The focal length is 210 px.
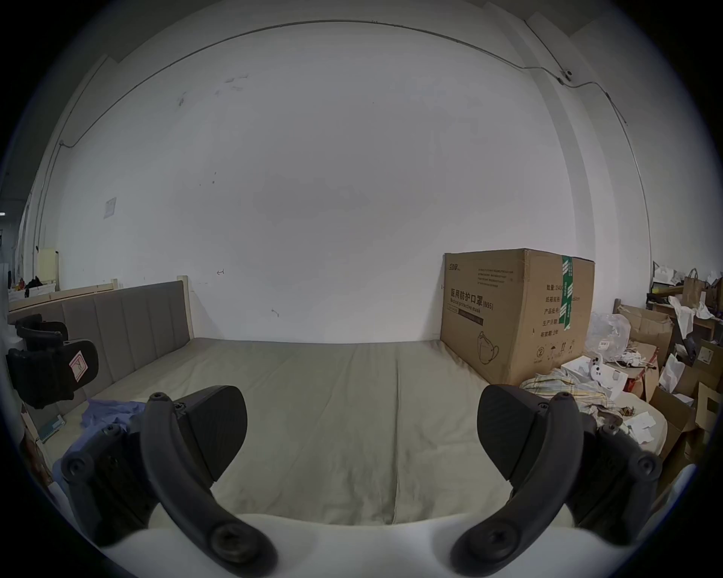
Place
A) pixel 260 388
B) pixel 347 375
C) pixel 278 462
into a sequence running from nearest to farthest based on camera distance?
pixel 278 462, pixel 260 388, pixel 347 375

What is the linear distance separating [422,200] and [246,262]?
101.8 cm

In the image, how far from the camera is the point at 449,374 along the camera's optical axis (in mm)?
754

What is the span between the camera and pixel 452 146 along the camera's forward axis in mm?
1039

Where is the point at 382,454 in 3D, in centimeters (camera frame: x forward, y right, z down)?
(38.8, 4.8, 37.3)

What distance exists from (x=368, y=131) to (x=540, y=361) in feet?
4.552

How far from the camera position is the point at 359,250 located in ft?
3.583

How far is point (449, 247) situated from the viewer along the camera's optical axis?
1.124 m

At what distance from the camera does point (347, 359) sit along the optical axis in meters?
0.919

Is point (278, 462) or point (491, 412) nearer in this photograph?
point (491, 412)

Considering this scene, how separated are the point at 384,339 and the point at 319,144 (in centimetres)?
115.3

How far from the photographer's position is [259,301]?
1075mm

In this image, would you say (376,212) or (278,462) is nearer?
(278,462)

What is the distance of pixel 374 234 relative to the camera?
3.571ft

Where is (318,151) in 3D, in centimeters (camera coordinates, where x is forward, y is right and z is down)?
(100.5, -23.6, -76.0)

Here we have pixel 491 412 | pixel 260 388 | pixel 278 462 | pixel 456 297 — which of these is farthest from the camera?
pixel 456 297

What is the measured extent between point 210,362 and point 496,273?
1.233m

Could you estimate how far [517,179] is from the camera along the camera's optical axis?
3.550 ft

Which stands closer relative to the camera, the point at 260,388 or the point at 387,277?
the point at 260,388

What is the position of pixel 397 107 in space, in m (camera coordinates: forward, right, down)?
(0.990, 0.224, -1.117)

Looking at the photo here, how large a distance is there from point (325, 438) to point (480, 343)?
680 millimetres

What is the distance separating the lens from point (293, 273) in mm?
1075

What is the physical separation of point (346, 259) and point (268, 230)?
0.445m
